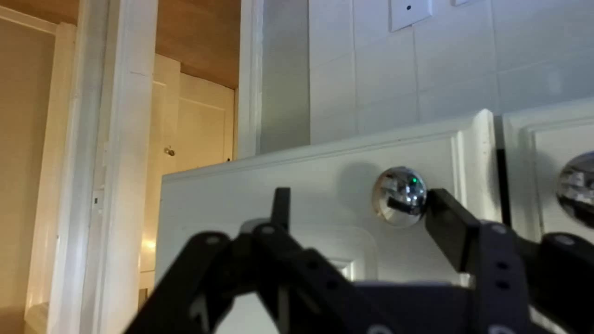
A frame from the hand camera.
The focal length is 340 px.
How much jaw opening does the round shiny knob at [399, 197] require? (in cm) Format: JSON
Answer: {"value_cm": 2.6}
